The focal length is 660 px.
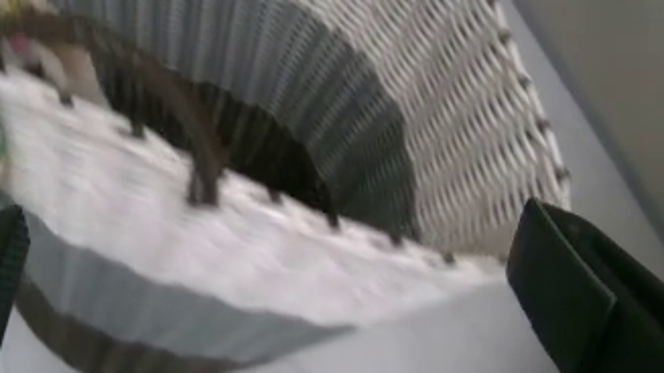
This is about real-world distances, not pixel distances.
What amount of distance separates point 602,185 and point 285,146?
598 millimetres

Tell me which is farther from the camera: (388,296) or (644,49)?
(644,49)

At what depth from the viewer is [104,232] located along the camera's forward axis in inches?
15.46

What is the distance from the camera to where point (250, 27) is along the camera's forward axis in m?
0.664

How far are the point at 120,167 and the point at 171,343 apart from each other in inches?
9.97

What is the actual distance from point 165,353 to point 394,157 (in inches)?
10.62

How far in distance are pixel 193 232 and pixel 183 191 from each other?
4.0cm

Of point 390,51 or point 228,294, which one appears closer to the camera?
point 228,294

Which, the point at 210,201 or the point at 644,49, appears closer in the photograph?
the point at 210,201

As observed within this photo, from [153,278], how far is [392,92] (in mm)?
279

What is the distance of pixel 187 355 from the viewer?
574 millimetres

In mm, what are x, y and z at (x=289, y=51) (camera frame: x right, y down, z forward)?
(-45, -135, 674)

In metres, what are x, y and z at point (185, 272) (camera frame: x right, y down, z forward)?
(-0.095, 0.055, 0.417)

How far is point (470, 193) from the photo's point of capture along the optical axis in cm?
50.8

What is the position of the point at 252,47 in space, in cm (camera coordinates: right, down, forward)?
(-8.3, -14.3, 68.5)

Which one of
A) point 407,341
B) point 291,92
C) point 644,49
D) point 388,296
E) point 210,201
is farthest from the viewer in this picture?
point 644,49

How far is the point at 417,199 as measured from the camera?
56.8 centimetres

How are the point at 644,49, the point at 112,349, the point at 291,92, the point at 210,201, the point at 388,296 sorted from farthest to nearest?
the point at 644,49 > the point at 291,92 > the point at 112,349 > the point at 388,296 > the point at 210,201

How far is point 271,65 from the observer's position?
27.48 inches

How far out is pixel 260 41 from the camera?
0.675 metres

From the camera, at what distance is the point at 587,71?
1.172 m

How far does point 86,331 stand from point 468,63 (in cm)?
38.5

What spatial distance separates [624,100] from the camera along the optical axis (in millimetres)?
1126
